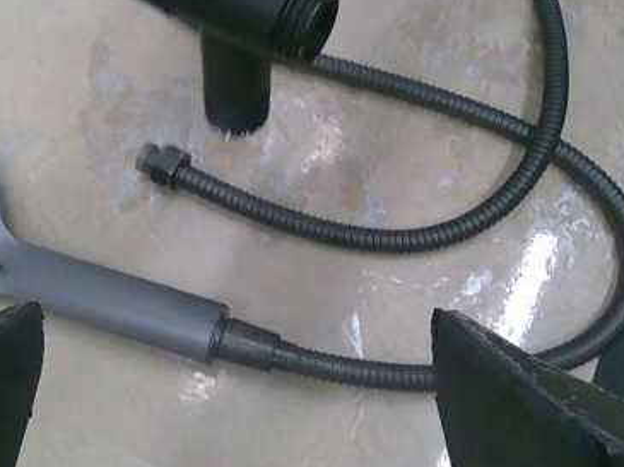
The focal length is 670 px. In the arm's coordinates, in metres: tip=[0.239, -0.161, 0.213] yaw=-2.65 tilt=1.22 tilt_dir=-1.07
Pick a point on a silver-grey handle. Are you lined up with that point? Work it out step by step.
Silver-grey handle: at (163, 317)
Spot straight below the gripper: (264, 410)
Offset right in the picture: about -0.047 m
Offset up in the picture: about 0.041 m
Picture right, in the arm's axes = (cos(yaw), sin(yaw)) = (cos(-2.65), sin(-2.65)) = (-0.882, -0.472)
Picture up, in the arm's axes = (-sin(yaw), cos(yaw)) = (0.472, -0.882)
Move = offset right * picture right + offset up * picture up = -0.047 * (-0.882, -0.472) + 0.041 * (0.472, -0.882) = (0.061, -0.014) m
Goal = tip + move = (0.239, -0.161) + (0.061, -0.014) = (0.300, -0.175) m
Length of the move = sqrt(0.061^2 + (-0.014)^2) = 0.063 m
Lined up (within 0.02 m)? 0.063 >= 0.02, so no
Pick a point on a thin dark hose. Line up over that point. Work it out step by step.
Thin dark hose: at (542, 142)
Spot straight below the gripper: (264, 410)
Offset right in the picture: about 0.151 m
Offset up in the picture: about 0.137 m
Picture right, in the arm's axes = (cos(yaw), sin(yaw)) = (cos(-2.65), sin(-2.65)) = (-0.882, -0.472)
Picture up, in the arm's axes = (-sin(yaw), cos(yaw)) = (0.472, -0.882)
Move = offset right * picture right + offset up * picture up = 0.151 * (-0.882, -0.472) + 0.137 * (0.472, -0.882) = (-0.069, -0.192) m
Goal = tip + move = (0.239, -0.161) + (-0.069, -0.192) = (0.170, -0.353) m
Length of the move = sqrt((-0.069)^2 + (-0.192)^2) = 0.204 m
Already lined up (within 0.02 m)? 0.204 >= 0.02, so no
